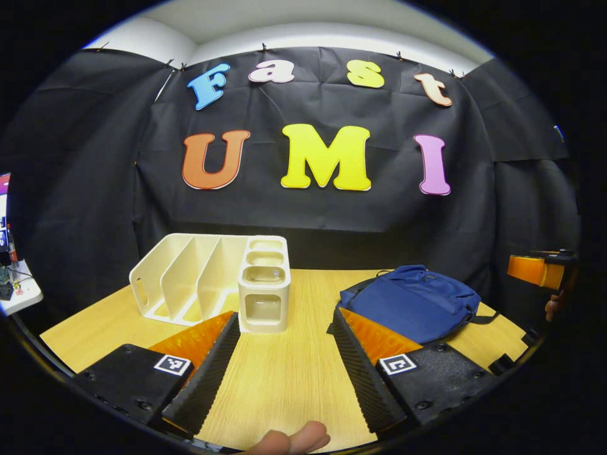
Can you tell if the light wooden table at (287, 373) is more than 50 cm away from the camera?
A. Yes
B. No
B
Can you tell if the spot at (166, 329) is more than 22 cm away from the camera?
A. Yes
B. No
A
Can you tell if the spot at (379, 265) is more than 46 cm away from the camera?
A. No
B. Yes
B
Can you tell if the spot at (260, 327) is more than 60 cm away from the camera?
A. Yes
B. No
B
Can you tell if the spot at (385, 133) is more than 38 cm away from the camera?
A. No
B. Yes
B
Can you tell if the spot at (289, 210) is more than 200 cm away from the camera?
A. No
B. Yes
A
